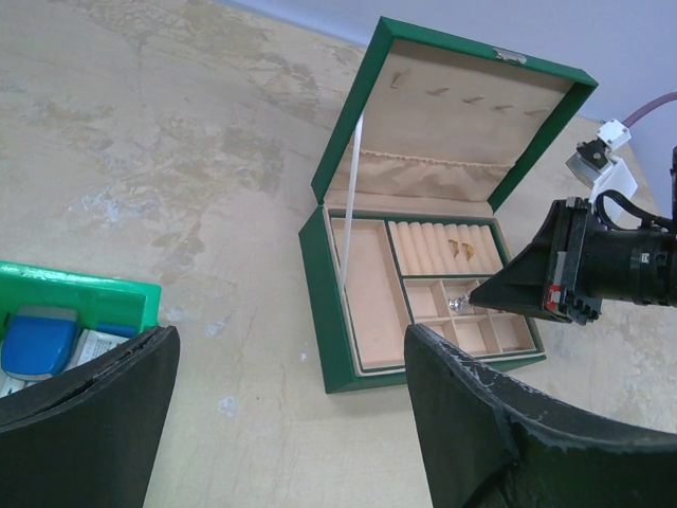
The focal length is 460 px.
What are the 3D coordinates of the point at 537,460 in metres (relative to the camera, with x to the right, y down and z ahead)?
(0.028, 0.029, 0.064)

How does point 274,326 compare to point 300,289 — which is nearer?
point 274,326

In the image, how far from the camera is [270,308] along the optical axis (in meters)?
0.436

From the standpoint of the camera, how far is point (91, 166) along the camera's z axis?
16.66 inches

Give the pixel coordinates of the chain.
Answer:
(458, 303)

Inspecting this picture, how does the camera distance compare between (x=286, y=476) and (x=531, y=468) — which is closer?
(x=531, y=468)

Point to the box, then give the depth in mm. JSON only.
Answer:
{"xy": [325, 350], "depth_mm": 424}

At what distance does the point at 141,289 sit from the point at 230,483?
0.563 feet

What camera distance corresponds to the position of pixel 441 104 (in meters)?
0.415

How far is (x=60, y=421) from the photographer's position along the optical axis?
7.5 cm

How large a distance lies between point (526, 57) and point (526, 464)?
40.6cm

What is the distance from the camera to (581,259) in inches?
14.64

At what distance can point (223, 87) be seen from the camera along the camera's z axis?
539 millimetres

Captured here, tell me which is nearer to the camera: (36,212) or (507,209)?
(36,212)

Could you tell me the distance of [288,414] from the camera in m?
0.399

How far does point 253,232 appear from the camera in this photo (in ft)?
1.529

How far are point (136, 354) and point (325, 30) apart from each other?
678mm

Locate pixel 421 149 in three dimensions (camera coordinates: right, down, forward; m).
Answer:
(0.081, -0.102, 0.452)

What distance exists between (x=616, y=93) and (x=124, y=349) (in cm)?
99.6

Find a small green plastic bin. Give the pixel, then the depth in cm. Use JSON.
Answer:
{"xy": [60, 279], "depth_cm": 29.6}
